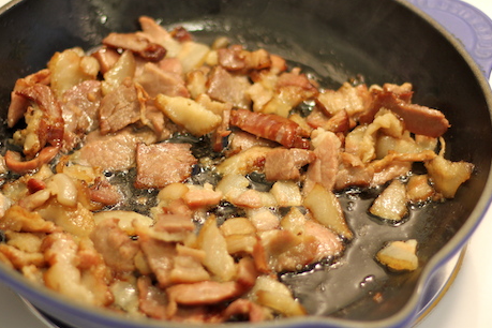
**Question:** Is the crispy bacon piece @ column 407, row 114 in front of the skillet rim, as seen from the camera? Return a boolean.
**Answer:** false

**Question:** Is the camera closer to the spot at pixel column 381, row 192 than to the spot at pixel column 271, row 28? Return a boolean.
**Answer:** true

**Question:** what depth is the skillet helper handle @ column 463, row 26 at
I need it in millimetres.
**Answer:** 531 mm

